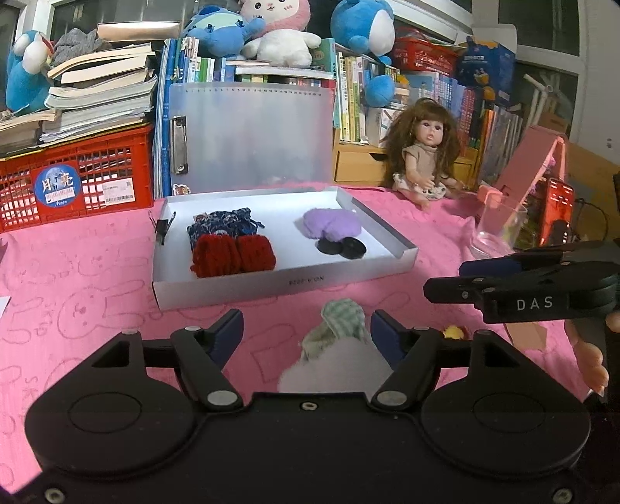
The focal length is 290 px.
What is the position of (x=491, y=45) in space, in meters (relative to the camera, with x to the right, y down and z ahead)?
(0.569, -0.616, 0.598)

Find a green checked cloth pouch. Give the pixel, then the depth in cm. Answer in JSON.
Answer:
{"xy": [341, 321], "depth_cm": 18.9}

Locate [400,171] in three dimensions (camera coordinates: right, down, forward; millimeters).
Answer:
(209, -165, 620)

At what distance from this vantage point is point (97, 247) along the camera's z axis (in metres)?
0.326

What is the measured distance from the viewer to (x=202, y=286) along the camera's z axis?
25.1cm

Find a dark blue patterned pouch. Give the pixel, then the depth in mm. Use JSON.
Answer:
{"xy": [222, 226], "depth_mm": 337}

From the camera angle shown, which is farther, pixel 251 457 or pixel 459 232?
pixel 459 232

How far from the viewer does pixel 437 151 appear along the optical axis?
0.591 metres

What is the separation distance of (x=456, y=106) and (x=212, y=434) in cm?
91.9

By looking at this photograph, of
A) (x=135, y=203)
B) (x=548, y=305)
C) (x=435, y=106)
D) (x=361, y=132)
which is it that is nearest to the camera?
(x=548, y=305)

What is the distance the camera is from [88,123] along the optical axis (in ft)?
1.089

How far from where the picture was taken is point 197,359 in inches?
2.99

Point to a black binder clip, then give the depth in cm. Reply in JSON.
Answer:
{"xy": [162, 229], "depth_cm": 32.5}

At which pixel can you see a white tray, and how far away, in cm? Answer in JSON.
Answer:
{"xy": [240, 289], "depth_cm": 26.7}

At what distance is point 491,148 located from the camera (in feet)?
2.417

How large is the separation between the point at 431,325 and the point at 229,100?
46.5 cm

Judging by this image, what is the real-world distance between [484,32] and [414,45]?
0.389 m

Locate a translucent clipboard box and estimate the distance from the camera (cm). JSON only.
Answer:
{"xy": [252, 131], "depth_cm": 49.5}

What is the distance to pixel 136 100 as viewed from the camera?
1.185 feet

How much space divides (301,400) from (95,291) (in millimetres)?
303

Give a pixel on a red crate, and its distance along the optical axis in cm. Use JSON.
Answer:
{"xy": [73, 182], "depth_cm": 37.4}

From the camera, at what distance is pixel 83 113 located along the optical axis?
0.325 m

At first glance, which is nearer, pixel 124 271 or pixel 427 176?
pixel 124 271
